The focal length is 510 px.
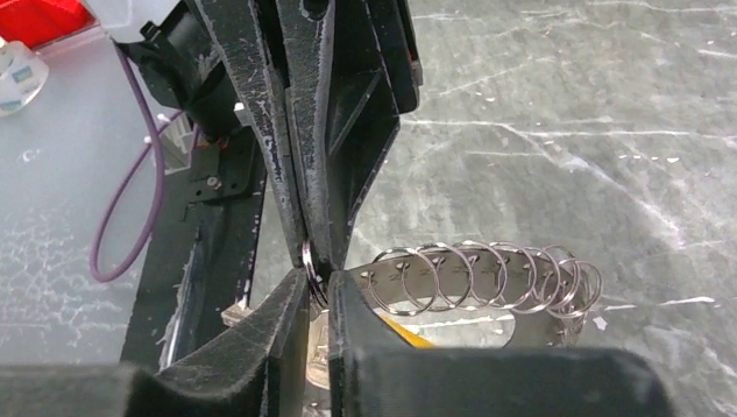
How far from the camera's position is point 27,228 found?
1.844 feet

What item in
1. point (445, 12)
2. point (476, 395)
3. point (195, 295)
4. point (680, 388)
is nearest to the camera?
point (476, 395)

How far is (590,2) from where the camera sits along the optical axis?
1.494 feet

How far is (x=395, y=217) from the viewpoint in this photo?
0.407m

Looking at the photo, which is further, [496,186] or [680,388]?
[496,186]

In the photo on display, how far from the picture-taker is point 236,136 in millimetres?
506

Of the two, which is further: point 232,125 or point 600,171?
point 232,125

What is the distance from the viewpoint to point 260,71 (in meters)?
0.151

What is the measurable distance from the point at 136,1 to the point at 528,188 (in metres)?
0.325

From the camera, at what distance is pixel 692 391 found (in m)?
0.283

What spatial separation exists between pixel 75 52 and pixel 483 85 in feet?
2.114

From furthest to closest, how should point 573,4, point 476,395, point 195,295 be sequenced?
point 573,4, point 195,295, point 476,395

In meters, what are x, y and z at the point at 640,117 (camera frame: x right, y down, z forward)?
(0.199, -0.067, 0.381)

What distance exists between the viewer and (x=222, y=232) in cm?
45.7

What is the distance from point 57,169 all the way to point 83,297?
21.8cm

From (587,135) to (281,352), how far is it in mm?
362

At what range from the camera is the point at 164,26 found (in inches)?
15.55

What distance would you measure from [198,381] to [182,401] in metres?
0.029

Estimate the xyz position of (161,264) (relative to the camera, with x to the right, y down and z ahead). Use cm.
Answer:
(-19.3, 5.2, 45.7)

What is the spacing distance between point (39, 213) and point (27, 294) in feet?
0.365

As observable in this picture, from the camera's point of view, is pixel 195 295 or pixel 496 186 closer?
pixel 496 186

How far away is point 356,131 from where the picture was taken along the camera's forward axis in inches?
7.35

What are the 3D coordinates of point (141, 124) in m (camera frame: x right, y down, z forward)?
(-0.272, -0.101, 0.590)
